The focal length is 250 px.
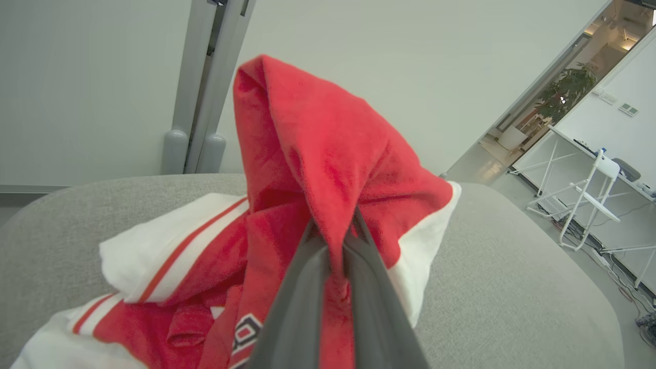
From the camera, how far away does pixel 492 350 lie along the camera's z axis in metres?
0.248

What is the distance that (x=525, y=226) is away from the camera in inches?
22.98

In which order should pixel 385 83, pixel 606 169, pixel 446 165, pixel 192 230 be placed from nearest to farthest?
1. pixel 192 230
2. pixel 385 83
3. pixel 446 165
4. pixel 606 169

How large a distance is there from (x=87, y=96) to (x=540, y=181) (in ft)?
13.776

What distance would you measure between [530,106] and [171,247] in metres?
4.752

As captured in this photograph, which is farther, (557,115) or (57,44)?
(557,115)

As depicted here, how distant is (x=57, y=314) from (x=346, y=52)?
519 millimetres

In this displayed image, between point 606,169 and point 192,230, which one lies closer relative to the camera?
point 192,230

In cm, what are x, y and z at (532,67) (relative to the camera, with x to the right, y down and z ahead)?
(65.1, -37.0, 77.0)

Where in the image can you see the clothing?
(318,143)

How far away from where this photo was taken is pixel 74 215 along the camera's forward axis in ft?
0.594

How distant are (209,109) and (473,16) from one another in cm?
59.4

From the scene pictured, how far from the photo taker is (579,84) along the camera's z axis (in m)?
3.065

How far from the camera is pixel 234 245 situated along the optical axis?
0.131 metres

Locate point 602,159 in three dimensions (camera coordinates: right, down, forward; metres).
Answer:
(2.714, -0.238, 2.349)

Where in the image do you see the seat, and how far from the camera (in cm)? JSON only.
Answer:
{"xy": [513, 287], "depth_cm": 35.4}

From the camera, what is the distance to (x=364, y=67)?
52.6cm

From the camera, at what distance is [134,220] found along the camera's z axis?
19.0cm

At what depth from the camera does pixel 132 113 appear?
1.323 ft
